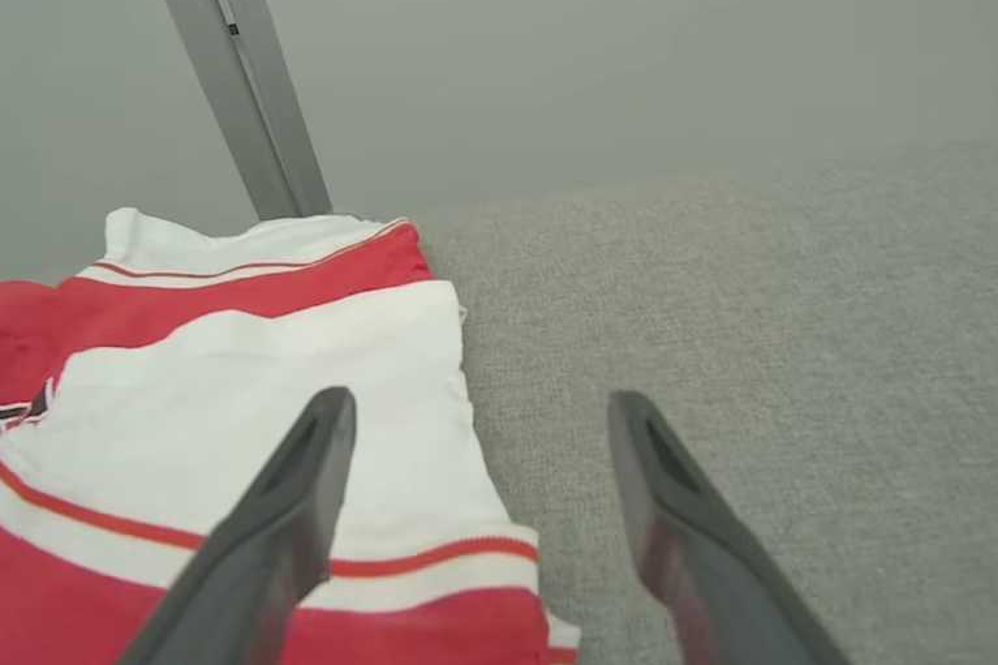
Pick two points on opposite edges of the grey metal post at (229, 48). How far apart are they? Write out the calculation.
Real size ≈ 7.5 cm
Opposite edges: (192, 60), (275, 34)
Size in pixels = √((275 - 192)² + (60 - 34)²) = 87 px
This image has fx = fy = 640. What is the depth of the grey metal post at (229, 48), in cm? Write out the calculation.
Depth = focal length × real size / size in pixels = 640 × 7.5 / 87 = 55.2 cm
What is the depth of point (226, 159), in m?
0.589
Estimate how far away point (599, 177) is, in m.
0.587
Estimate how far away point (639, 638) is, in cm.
13.6
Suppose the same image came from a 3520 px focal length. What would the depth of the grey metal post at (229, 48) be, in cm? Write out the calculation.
Depth = focal length × real size / size in pixels = 3520 × 7.5 / 87 = 303.4 cm
